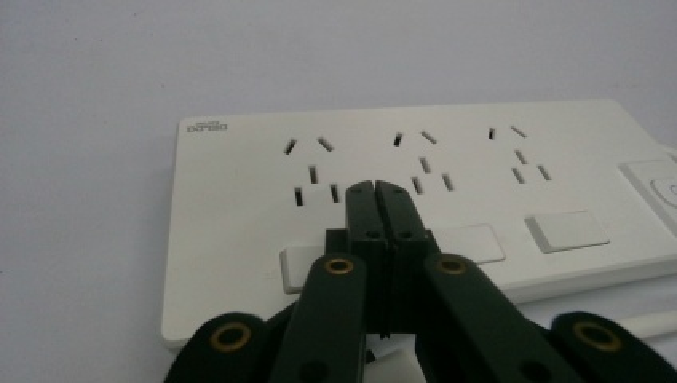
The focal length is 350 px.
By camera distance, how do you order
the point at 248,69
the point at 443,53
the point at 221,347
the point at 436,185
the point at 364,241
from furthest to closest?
the point at 443,53
the point at 248,69
the point at 436,185
the point at 364,241
the point at 221,347

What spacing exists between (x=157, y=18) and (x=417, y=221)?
0.726 feet

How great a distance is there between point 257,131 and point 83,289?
0.08 metres

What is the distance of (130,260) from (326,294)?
97 millimetres

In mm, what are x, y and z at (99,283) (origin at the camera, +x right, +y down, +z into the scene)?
(-84, 32, 120)

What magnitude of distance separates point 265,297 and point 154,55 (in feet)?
0.55

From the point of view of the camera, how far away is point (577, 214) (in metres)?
0.13

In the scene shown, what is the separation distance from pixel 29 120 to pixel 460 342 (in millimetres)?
200

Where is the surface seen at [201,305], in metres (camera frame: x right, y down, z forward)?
(-0.038, 0.032, 0.097)

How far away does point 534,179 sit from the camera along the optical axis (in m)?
0.14

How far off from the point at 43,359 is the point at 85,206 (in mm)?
56

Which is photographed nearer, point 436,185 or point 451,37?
point 436,185

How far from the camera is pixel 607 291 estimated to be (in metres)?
0.14

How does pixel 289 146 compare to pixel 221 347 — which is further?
pixel 289 146

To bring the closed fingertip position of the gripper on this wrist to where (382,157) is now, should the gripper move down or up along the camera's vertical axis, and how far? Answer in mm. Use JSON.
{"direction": "up", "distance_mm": 21}

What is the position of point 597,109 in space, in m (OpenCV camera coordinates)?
(0.130, -0.041, 0.172)

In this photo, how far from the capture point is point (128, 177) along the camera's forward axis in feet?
0.48

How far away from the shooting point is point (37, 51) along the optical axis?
0.609 ft

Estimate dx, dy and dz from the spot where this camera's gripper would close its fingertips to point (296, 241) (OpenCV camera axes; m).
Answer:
(-0.023, 0.009, -0.003)

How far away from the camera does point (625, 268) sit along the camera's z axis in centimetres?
12.2

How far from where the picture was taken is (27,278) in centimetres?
11.9

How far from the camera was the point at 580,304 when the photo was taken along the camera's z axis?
0.444ft

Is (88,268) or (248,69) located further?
(248,69)

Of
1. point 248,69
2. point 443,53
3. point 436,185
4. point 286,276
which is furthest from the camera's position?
point 443,53

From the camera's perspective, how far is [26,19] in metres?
0.20

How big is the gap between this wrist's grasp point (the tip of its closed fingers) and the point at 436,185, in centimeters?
3.4

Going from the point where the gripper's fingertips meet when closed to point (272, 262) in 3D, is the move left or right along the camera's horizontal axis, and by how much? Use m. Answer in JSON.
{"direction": "left", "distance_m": 0.030}
